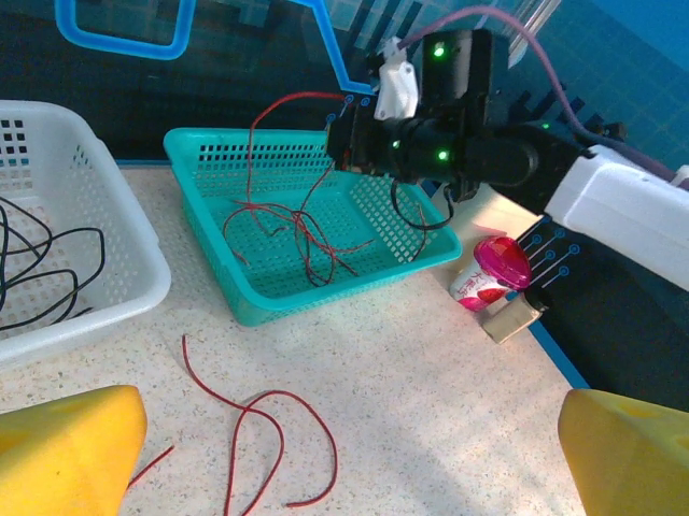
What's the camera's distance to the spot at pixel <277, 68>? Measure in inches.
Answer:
Its depth is about 23.0 in.
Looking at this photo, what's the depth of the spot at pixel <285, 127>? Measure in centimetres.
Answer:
That's 68.1 cm.
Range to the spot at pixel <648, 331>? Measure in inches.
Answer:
25.4 in, roughly.
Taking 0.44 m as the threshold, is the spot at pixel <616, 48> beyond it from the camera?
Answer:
yes
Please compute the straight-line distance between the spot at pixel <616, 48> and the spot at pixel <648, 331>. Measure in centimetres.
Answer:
About 43.7 cm.
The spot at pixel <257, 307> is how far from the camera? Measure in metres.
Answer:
About 0.383 m from the camera.
